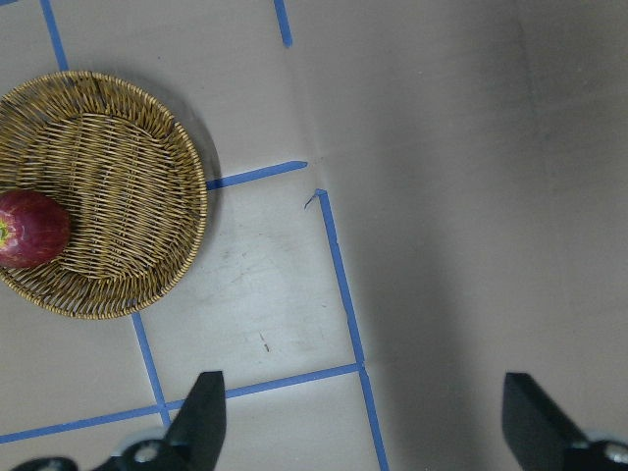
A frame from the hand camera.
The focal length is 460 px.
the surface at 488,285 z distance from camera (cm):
51
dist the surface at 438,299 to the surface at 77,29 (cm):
48
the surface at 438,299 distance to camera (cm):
51
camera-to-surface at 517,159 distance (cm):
48
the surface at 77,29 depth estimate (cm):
47
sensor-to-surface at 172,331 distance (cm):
52
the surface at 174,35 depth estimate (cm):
46
